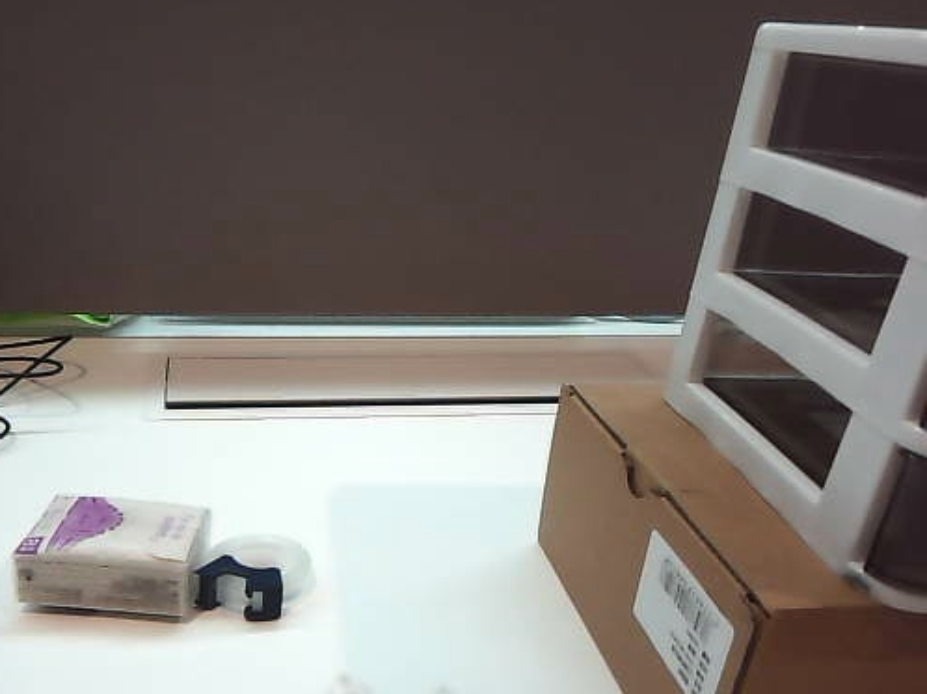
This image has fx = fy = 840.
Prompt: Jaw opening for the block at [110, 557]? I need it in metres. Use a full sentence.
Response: Width-wise, the block at [110, 557] comes in at 0.081 m.

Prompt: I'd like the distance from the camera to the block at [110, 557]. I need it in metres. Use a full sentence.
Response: Relative to the camera, the block at [110, 557] sits at a depth of 0.376 m.

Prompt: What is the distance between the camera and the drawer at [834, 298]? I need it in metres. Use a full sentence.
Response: Relative to the camera, the drawer at [834, 298] sits at a depth of 0.314 m.

